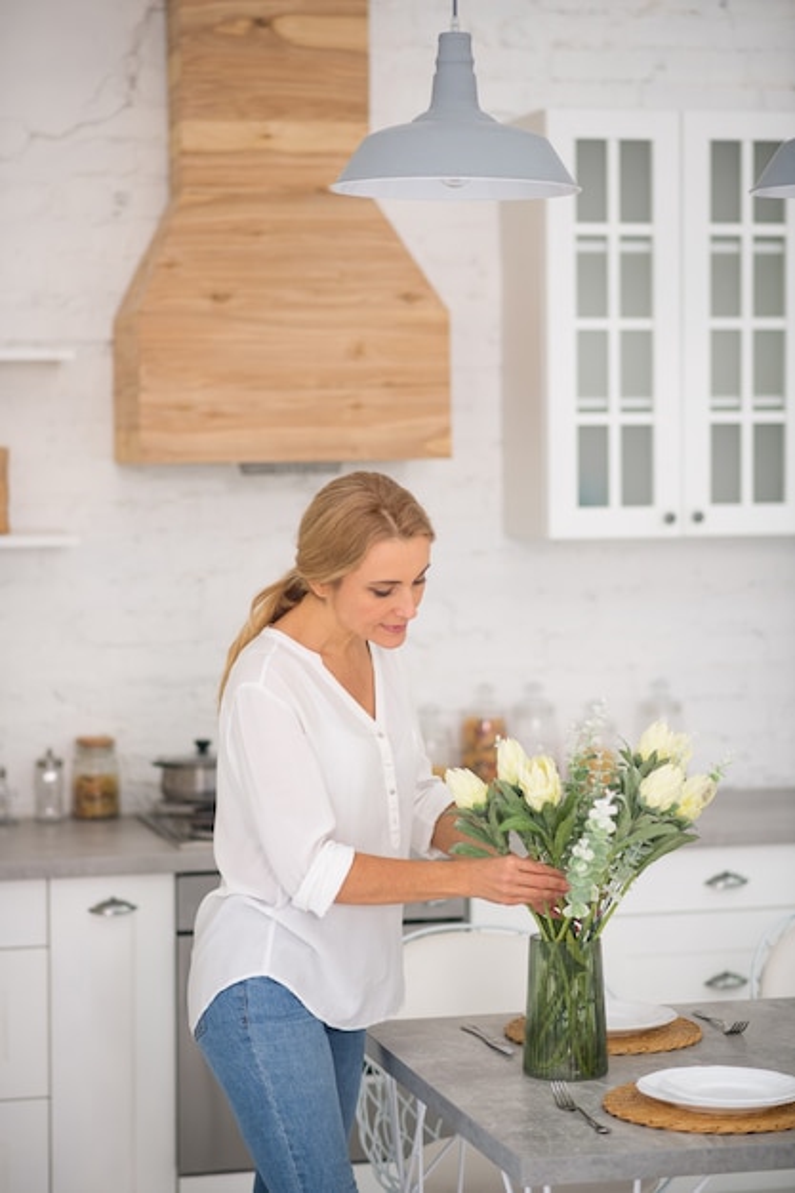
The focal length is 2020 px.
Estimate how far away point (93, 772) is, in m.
4.633
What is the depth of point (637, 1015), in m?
2.976
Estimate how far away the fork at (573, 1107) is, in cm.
255.7
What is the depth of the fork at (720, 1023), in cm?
295.5
